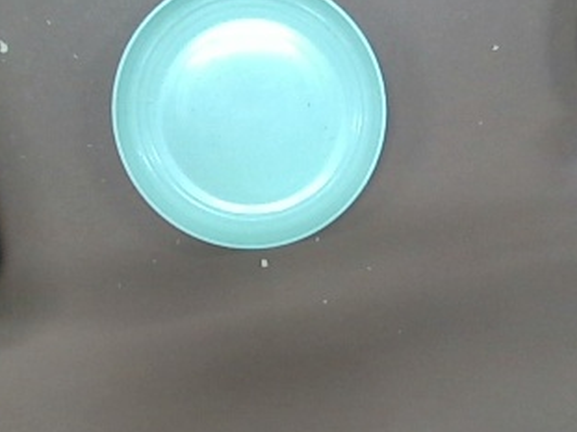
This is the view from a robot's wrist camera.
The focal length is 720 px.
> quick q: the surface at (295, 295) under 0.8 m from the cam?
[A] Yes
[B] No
[A] Yes
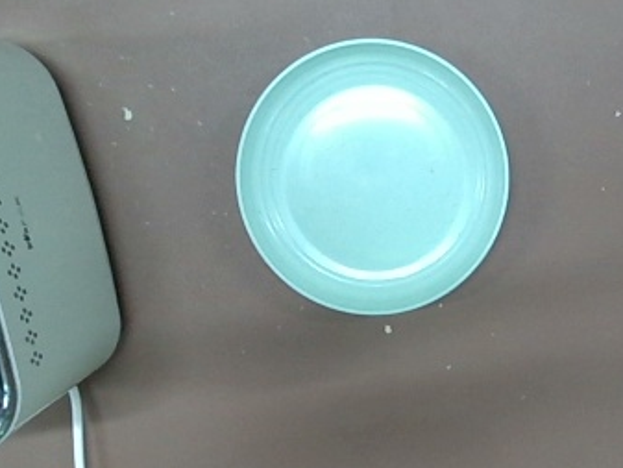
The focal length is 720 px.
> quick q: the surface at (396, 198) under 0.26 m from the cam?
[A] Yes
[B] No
[B] No
